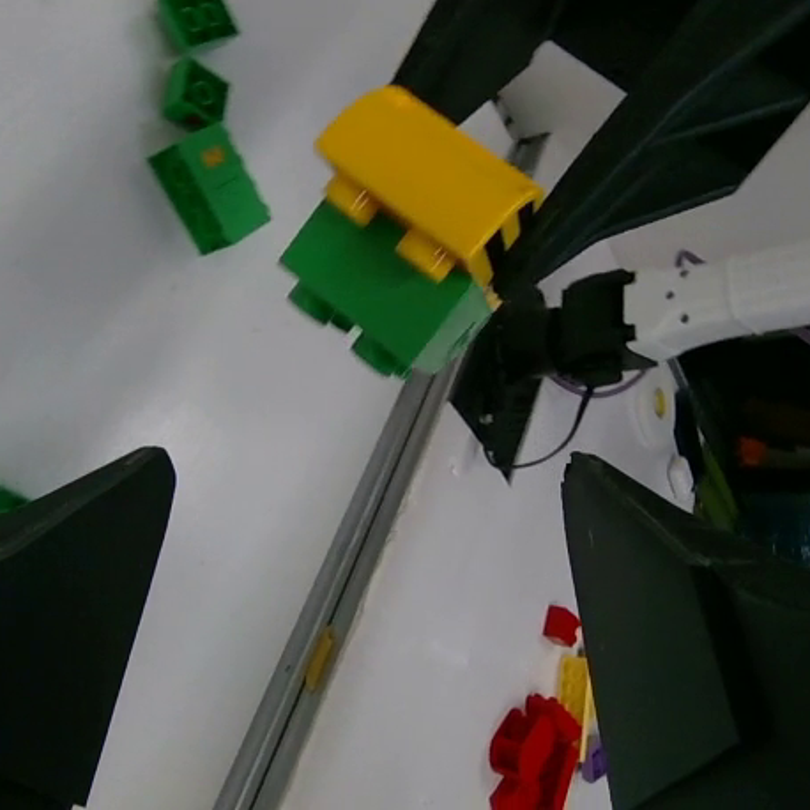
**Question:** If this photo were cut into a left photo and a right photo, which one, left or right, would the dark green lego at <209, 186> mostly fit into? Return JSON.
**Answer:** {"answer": "left"}

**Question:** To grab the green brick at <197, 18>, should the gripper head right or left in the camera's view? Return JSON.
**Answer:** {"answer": "left"}

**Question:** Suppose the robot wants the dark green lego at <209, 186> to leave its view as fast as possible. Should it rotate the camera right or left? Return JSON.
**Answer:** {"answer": "right"}

